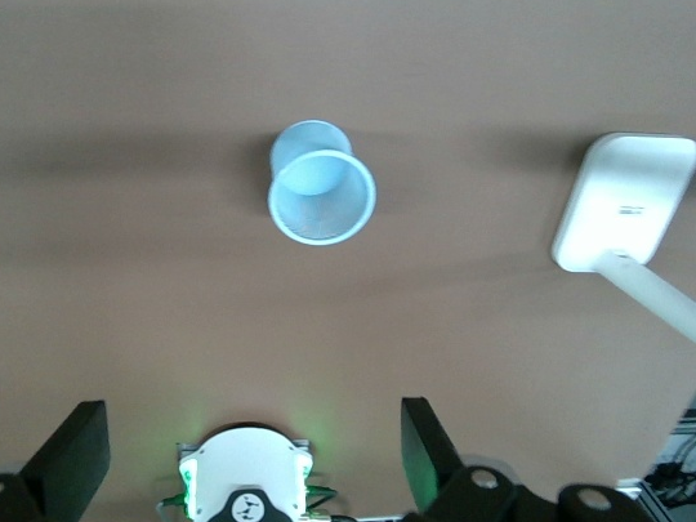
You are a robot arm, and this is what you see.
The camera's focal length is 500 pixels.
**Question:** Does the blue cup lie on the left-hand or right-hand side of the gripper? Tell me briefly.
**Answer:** For the blue cup, it's right.

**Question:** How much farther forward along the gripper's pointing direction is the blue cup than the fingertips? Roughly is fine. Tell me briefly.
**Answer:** 37 cm from the fingertips.

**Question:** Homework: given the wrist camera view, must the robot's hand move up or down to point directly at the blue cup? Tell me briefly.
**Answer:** Up, in the image.

